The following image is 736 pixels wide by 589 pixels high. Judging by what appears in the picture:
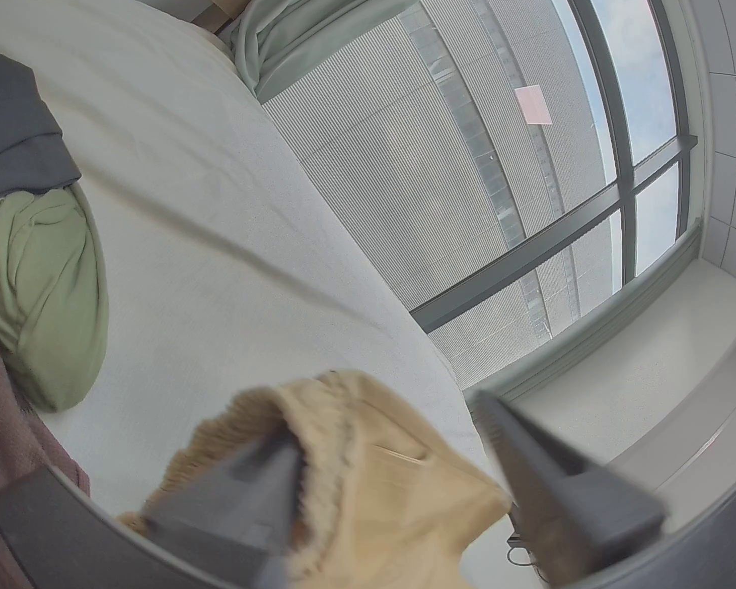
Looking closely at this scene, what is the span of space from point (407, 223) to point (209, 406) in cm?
111.7

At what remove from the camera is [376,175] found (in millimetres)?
1048

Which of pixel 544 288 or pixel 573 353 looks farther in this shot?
pixel 573 353

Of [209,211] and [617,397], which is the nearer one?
[209,211]

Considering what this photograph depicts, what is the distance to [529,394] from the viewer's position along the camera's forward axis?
1.72 metres

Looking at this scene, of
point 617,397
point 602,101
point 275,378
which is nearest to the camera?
point 275,378

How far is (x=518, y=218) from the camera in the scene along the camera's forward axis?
1209mm

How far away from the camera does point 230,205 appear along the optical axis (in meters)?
0.36

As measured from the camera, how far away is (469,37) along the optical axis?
71.7 centimetres

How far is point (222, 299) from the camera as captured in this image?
27.7 cm

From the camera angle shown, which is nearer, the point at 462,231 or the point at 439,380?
the point at 439,380

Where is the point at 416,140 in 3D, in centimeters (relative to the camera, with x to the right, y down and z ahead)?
(19.5, -64.8, 97.2)

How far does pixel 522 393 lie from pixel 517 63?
6.766ft

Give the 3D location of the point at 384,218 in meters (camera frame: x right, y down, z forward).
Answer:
(0.071, -0.346, 1.158)

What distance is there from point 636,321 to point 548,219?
1360 mm

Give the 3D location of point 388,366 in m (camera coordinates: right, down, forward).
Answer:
(0.047, 0.175, 0.628)

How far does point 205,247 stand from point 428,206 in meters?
1.04

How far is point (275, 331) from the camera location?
0.33 metres

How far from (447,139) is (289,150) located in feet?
2.17

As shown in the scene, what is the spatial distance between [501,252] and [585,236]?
54.6 cm

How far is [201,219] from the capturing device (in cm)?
29.1

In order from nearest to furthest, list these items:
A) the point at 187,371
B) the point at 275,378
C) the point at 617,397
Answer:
1. the point at 187,371
2. the point at 275,378
3. the point at 617,397

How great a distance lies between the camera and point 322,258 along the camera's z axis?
62.0 centimetres
